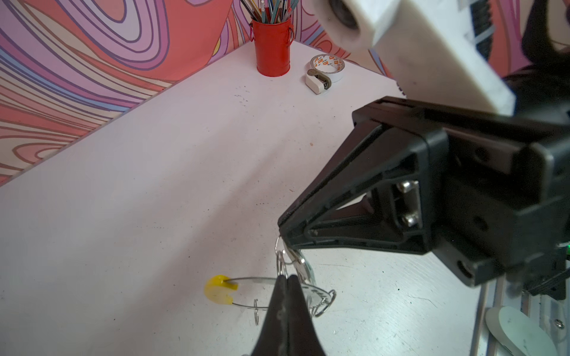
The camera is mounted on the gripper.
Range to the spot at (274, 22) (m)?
0.445
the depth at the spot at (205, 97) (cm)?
48.7
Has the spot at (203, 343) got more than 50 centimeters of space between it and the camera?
nope
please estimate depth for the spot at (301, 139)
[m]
0.415
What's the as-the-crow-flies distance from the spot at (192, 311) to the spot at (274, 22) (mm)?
526
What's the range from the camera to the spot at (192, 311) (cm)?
25.6
